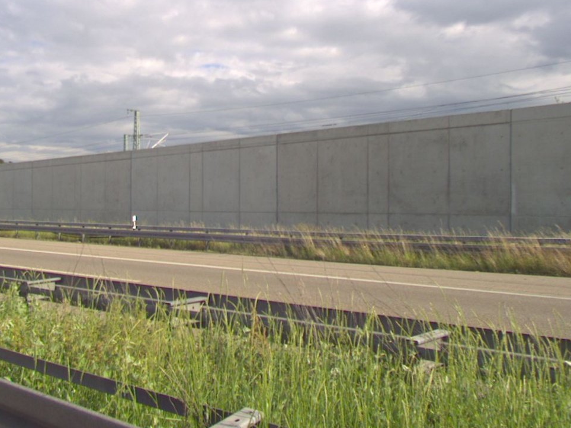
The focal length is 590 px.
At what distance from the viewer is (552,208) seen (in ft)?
75.0

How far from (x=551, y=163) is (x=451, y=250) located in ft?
21.7

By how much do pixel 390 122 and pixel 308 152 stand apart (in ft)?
12.8

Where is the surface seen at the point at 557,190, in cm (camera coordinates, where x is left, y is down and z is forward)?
(-929, -84, 2277)

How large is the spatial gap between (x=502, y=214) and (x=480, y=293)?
12445 millimetres

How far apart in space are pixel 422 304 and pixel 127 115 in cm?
5580

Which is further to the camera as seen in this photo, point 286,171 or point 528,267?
point 286,171

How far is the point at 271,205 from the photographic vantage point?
28754mm

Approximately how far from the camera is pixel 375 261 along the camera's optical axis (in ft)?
63.8

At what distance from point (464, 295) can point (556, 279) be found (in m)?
5.06

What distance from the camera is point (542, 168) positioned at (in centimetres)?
2297

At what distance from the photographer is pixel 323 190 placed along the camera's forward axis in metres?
27.3

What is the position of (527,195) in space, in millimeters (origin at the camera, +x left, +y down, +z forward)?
(-8500, -703, 23199)

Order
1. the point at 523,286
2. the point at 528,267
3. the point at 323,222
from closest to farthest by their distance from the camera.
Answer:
the point at 523,286 < the point at 528,267 < the point at 323,222

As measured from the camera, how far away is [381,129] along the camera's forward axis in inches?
1021

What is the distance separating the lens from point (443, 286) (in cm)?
1307

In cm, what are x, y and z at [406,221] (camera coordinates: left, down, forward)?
(-477, 26, 2543)

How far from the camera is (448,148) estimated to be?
24629 mm

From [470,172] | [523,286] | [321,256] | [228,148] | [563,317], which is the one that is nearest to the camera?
[563,317]

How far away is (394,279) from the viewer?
14.0 metres

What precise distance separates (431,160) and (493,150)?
2.26 m

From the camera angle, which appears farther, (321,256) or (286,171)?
(286,171)

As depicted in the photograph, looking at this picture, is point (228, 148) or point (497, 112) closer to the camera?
point (497, 112)
